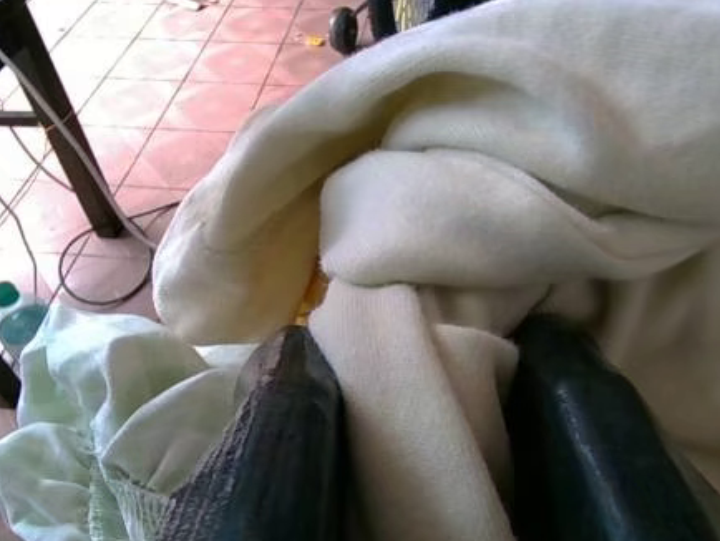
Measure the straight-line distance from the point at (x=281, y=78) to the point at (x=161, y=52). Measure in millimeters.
~253 millimeters
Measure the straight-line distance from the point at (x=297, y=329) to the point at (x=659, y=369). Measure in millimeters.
~53 millimeters
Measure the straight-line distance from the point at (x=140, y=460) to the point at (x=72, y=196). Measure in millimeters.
~1004 millimeters
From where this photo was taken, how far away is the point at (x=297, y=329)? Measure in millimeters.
~89 millimeters
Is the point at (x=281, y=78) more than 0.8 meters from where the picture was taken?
yep
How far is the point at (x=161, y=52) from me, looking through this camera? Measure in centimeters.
~125.8 centimeters
